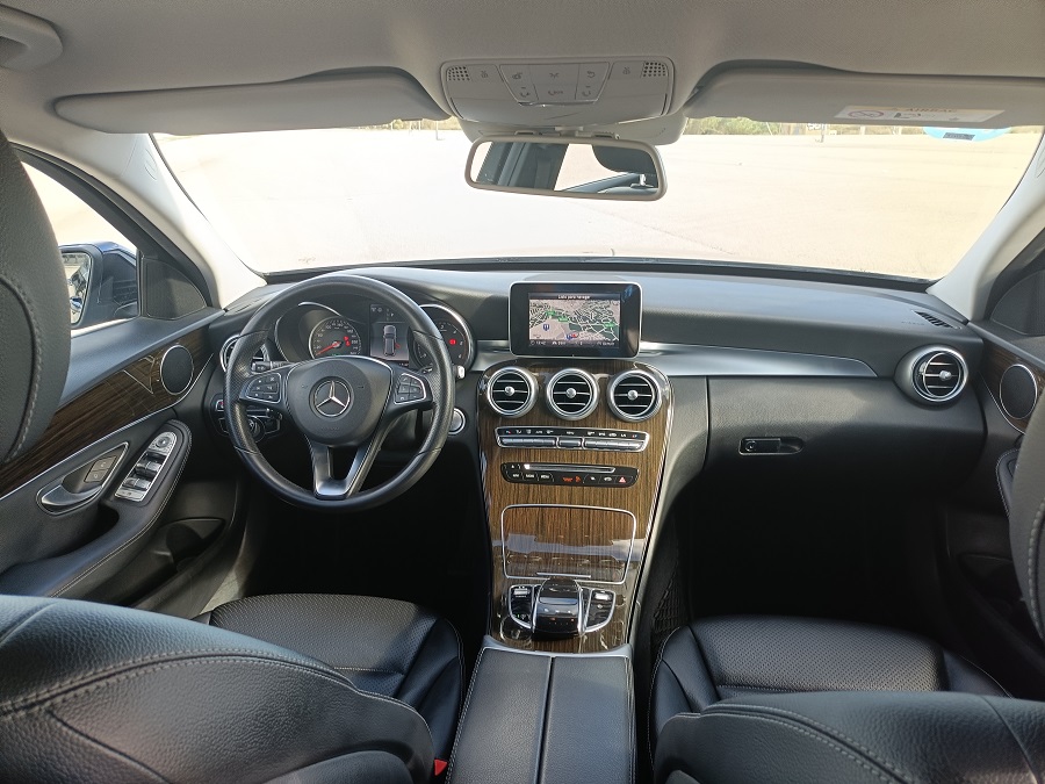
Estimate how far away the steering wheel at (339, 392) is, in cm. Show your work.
Edge pixels: (339, 274), (339, 510)
Actual size ~ 37.8 cm
Size in the image = 510 - 274 = 236 px
Focal length ~ 750 px
Distance from the camera = focal length * actual size / size in the image = 750 * 37.8 / 236 = 120.1 cm
